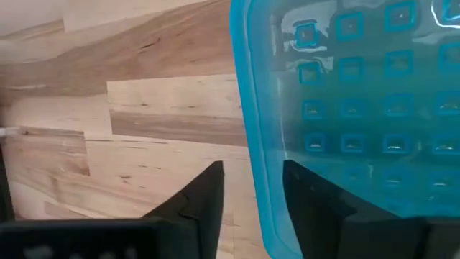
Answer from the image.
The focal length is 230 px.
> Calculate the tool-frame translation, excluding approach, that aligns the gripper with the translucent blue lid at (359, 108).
right by 4.9 centimetres, up by 2.7 centimetres
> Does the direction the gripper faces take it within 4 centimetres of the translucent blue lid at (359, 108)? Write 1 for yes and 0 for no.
0
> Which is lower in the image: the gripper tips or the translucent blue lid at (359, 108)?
the gripper tips
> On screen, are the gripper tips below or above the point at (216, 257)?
above
